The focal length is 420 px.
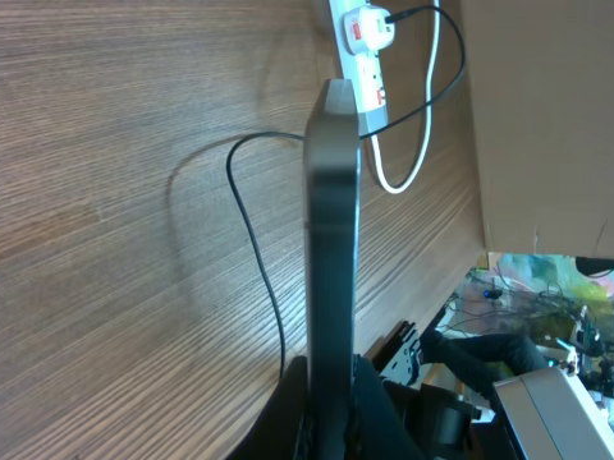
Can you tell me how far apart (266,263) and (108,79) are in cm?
22.3

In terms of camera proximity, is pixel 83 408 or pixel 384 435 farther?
pixel 83 408

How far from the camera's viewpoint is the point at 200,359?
1.286ft

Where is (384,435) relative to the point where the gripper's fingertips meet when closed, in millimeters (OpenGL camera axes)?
(6, 4, 35)

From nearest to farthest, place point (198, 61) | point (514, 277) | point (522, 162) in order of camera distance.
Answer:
point (198, 61), point (522, 162), point (514, 277)

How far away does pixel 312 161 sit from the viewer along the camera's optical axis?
0.06m

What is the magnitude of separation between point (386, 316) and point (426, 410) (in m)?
0.17

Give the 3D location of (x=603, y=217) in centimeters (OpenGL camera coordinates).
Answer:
(57.0, 2.3, -75.8)

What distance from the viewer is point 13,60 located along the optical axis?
0.28 metres

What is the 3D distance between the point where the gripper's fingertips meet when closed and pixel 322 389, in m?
0.02

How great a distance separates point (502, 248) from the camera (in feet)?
3.01

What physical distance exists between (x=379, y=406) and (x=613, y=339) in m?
2.64

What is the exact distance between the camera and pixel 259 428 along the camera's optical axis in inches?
2.45

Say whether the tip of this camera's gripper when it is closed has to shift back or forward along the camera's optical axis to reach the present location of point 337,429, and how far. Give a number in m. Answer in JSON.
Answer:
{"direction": "back", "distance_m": 0.018}

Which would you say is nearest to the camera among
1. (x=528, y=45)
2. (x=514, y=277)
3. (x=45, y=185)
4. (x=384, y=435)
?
(x=384, y=435)

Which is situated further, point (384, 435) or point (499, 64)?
point (499, 64)

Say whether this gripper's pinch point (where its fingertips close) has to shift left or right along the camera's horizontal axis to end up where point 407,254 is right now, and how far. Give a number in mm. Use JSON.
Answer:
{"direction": "right", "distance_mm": 160}

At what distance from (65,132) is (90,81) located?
4.3 centimetres

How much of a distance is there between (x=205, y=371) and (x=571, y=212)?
756mm

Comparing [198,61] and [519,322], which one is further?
[519,322]

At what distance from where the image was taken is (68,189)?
0.30m

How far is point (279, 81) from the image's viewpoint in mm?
448

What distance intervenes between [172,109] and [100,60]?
0.207ft

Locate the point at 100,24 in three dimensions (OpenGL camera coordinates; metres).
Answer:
(-0.152, 0.152, -0.315)

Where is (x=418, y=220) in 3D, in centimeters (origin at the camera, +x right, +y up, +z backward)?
(19.0, 1.6, -69.3)

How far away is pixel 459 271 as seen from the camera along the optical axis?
0.84 meters

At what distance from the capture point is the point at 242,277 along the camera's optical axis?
0.42 meters
